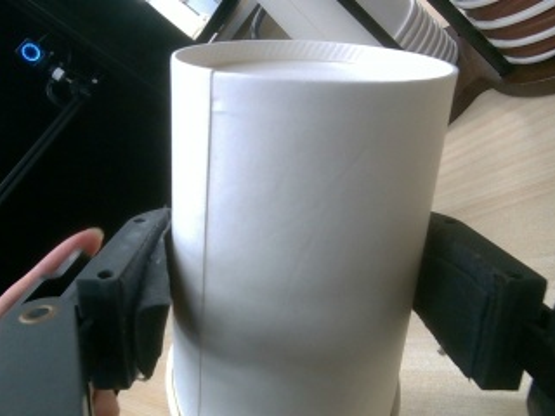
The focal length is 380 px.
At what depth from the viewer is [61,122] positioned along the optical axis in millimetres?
1183

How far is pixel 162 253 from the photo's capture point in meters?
0.079

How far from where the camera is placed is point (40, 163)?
1128 millimetres

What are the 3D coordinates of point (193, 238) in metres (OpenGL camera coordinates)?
(-0.016, -0.006, -0.070)

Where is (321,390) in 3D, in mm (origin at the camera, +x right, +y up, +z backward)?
(9, -37, -77)

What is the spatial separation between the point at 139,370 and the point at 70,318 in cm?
1.9

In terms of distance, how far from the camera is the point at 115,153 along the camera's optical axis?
128.1cm

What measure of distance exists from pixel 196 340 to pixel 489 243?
2.49 inches

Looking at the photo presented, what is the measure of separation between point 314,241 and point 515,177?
16.3 centimetres

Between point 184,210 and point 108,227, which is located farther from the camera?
point 108,227

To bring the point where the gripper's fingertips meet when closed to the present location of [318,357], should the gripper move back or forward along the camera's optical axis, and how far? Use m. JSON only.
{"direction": "back", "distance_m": 0.039}

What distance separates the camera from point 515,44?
0.189 metres

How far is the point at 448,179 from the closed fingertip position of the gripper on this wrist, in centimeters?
14.6

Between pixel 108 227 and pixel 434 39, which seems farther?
pixel 108 227

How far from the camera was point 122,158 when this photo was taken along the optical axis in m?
1.294

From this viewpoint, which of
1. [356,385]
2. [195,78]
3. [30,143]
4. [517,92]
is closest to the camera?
[195,78]

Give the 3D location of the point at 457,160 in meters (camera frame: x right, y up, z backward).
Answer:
(0.103, 0.028, -0.224)

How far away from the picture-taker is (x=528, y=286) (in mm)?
67

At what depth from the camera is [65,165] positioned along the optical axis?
1173 millimetres

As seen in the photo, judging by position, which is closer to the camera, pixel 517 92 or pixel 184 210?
pixel 184 210

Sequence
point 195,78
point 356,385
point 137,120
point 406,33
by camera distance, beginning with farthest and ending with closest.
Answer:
point 137,120 > point 406,33 > point 356,385 > point 195,78

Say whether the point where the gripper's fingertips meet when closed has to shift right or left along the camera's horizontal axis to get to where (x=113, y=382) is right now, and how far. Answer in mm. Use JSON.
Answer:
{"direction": "left", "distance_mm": 32}

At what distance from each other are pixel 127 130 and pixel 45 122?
0.855 ft

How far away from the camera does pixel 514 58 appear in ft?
0.658

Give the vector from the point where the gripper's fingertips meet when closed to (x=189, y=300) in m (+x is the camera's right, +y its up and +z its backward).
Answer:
(-0.020, -0.012, 0.037)

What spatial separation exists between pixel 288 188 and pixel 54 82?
1.420m

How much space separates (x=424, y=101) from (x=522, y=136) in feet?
0.551
